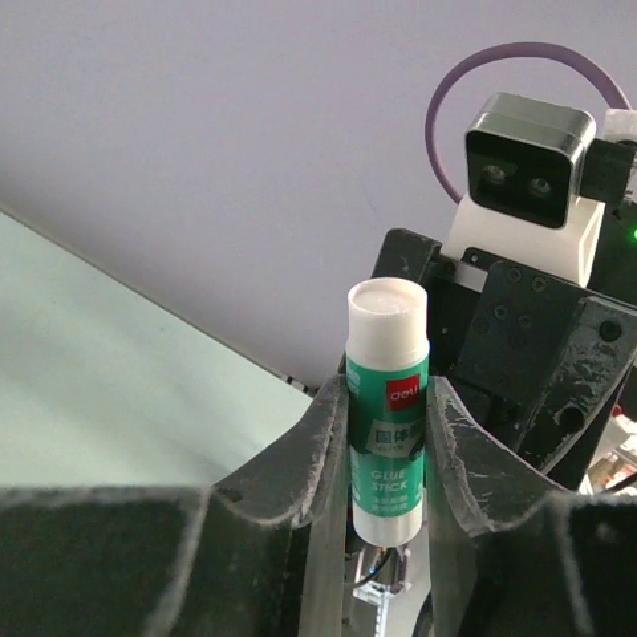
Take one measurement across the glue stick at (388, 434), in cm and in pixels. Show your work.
True size ≈ 6.7 cm
Edge pixels: (388, 279), (388, 546)
Size in pixels = 546 - 279 = 267 px
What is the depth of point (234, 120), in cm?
77.7
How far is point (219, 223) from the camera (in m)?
0.844
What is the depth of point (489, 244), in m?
0.239
